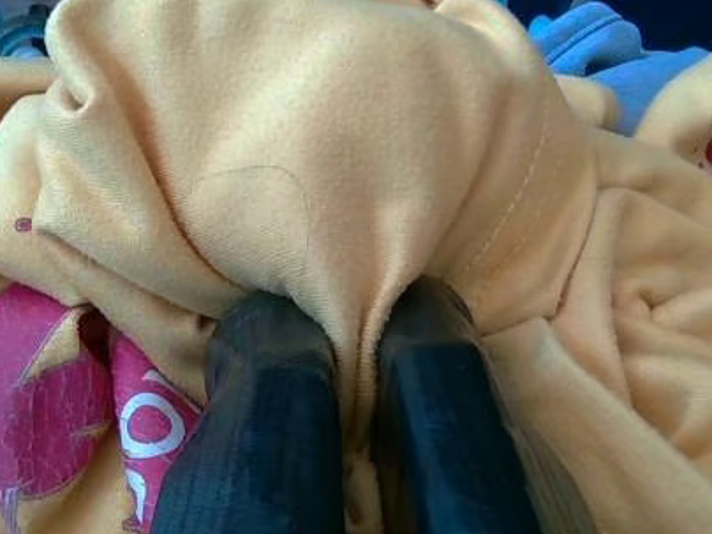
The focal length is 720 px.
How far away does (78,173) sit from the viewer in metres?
0.091

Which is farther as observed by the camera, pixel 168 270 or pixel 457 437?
pixel 168 270

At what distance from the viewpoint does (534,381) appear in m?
0.099

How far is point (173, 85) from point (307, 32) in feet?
0.062

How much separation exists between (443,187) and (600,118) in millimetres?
85

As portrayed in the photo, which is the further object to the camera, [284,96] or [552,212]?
[552,212]

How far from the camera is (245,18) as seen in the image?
3.81 inches

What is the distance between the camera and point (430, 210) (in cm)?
8.8

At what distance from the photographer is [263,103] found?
0.297 ft

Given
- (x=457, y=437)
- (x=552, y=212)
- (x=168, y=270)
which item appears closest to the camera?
(x=457, y=437)

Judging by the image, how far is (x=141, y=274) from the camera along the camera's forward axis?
89 mm

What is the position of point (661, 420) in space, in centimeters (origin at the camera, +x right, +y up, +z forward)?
(4.1, -2.1, 10.2)

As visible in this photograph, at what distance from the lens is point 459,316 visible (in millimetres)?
84

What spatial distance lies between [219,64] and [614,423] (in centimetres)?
6.8

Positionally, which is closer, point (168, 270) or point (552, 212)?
point (168, 270)

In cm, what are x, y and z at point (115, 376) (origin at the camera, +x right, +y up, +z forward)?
(-3.3, -1.5, 9.6)

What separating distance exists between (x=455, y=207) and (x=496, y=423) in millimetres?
34

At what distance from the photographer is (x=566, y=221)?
11.5 cm

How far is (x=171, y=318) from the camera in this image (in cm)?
9.2

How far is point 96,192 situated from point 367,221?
3.5 centimetres

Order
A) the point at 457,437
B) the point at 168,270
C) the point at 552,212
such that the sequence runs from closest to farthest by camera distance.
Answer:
the point at 457,437
the point at 168,270
the point at 552,212

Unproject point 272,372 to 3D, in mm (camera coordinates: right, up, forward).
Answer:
(-8, -10, 69)
